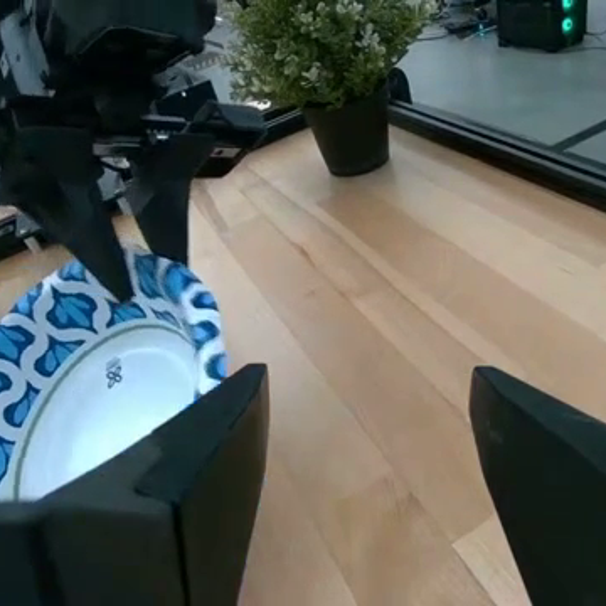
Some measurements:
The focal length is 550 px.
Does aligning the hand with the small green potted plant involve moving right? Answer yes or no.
No.
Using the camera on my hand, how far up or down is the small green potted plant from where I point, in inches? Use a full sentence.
From the hand camera's perspective, the small green potted plant is offset from the gripper centerline by 3.7 in up.
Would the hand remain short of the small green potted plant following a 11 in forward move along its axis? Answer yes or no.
Yes.
